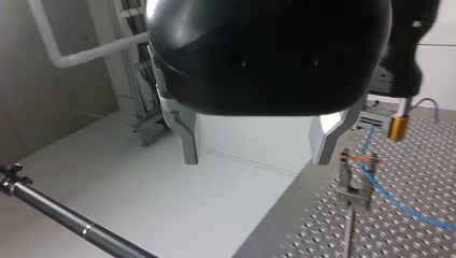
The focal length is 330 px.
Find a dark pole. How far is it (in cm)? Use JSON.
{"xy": [84, 228], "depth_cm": 54.6}
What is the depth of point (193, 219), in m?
1.497
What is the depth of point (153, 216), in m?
1.549
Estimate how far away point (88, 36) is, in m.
2.384
